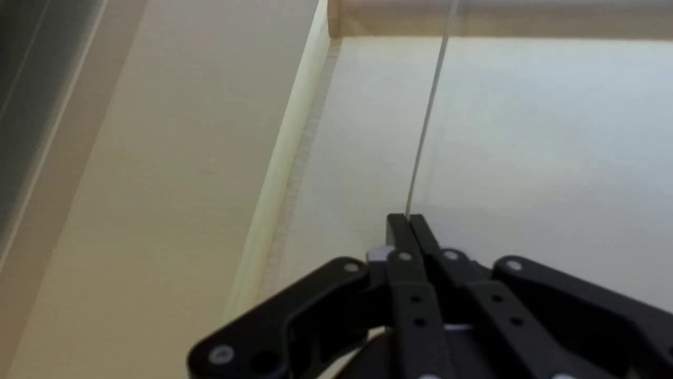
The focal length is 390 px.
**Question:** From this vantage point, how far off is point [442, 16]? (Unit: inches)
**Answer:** I'd say 8.0 in.

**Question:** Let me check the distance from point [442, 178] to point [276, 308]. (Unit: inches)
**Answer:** Straight line: 4.6 in.

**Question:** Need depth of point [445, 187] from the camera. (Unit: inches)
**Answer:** I'd estimate 7.3 in.

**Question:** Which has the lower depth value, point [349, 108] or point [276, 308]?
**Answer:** Pretty sure it's point [276, 308].

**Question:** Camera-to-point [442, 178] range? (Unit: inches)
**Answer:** It's about 7.4 in away.

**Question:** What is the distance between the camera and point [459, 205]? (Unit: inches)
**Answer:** Close to 7.2 in.

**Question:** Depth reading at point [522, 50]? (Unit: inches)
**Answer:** Roughly 7.5 in from the viewpoint.

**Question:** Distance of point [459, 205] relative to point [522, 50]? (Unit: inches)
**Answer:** Best guess: 3.3 in.

